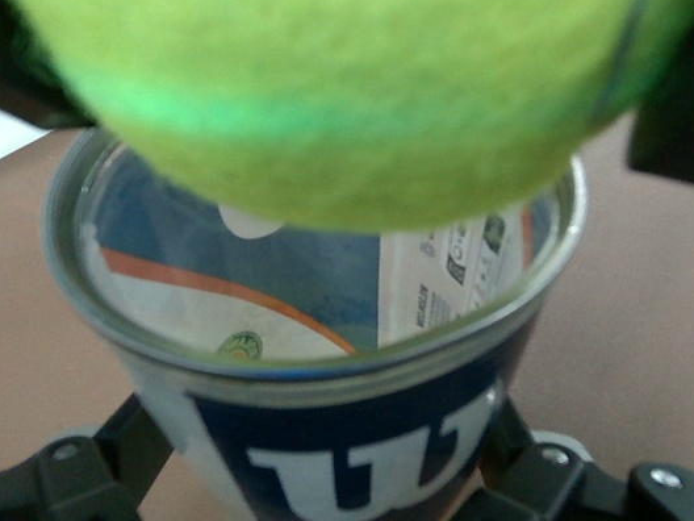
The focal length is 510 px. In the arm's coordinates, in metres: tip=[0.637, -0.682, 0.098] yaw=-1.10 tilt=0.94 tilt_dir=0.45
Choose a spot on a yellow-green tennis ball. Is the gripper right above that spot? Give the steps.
Yellow-green tennis ball: pixel (352, 59)
Going straight down, the gripper lands at: (332, 504)
Gap right in the picture ~ 0.008 m
Gap up in the picture ~ -0.026 m (as if seen from straight overhead; perspective puts the point's pixel above the landing spot)
Picture right, in the arm's axes = (cos(yaw), sin(yaw)) = (cos(-1.10), sin(-1.10)) = (0.454, -0.891)
Picture up, in the arm's axes = (-sin(yaw), cos(yaw)) = (0.891, 0.454)
Move = gap right * picture right + gap up * picture up = 0.008 * (0.454, -0.891) + (-0.026) * (0.891, 0.454) = (-0.020, -0.019) m
Target = tip + move = (0.637, -0.682) + (-0.020, -0.019) = (0.617, -0.701) m
Length of the move = sqrt((-0.020)**2 + (-0.019)**2) = 0.028 m
Lined up (within 0.02 m)? 0.028 >= 0.02, so no
